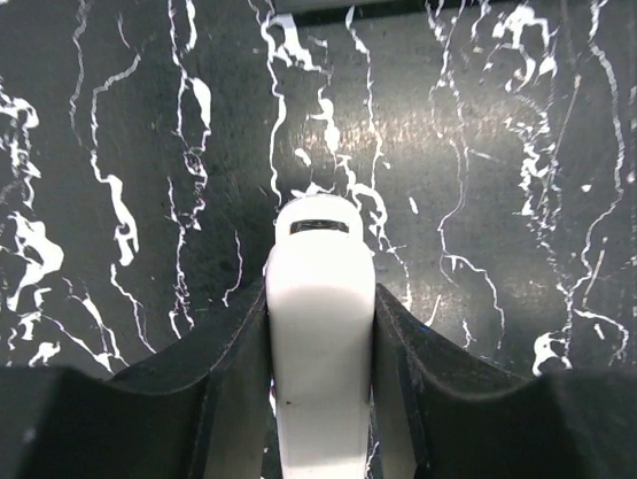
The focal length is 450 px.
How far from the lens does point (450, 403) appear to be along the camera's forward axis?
0.153 ft

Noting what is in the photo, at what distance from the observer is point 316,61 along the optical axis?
24.9cm

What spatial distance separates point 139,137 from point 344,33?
0.424ft

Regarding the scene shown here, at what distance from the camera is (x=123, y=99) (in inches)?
9.94

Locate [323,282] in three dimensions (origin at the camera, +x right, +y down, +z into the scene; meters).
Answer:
(0.001, 0.011, 0.113)

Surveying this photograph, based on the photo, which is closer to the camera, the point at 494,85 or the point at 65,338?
the point at 494,85

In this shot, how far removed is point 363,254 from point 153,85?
0.625 ft

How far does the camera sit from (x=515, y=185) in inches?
10.19

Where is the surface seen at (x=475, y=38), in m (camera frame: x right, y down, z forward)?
(0.088, -0.112, 0.247)

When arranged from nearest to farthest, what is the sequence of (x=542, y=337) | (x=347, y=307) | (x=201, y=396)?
1. (x=201, y=396)
2. (x=347, y=307)
3. (x=542, y=337)

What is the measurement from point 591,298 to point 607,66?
5.34 inches

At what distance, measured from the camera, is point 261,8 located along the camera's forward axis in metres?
0.245

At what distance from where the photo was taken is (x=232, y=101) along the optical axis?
0.253 m

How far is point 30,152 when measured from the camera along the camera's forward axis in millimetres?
257

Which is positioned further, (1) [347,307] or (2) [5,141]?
(2) [5,141]

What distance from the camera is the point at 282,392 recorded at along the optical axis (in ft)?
0.412

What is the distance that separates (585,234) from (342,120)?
16.0 cm

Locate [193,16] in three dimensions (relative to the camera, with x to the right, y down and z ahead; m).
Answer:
(-0.069, -0.122, 0.246)

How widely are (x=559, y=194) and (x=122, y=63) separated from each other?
0.856 ft

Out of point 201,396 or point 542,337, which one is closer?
point 201,396

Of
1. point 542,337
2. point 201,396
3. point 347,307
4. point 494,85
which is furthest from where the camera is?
point 542,337

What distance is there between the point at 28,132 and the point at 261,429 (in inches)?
9.05

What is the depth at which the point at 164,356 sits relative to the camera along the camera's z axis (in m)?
0.085
